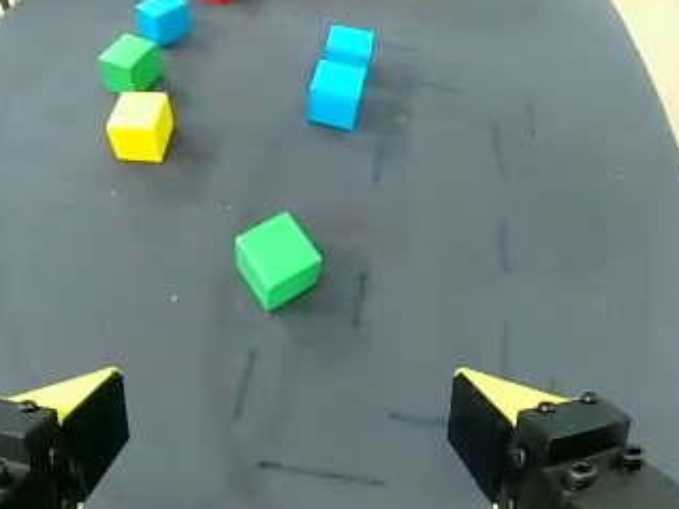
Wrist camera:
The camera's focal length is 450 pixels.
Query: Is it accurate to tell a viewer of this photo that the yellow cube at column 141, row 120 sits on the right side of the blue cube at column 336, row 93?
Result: No.
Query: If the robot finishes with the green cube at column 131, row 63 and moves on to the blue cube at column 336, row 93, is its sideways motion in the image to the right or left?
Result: Right.
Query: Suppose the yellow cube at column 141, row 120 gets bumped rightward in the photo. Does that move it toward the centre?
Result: Yes.
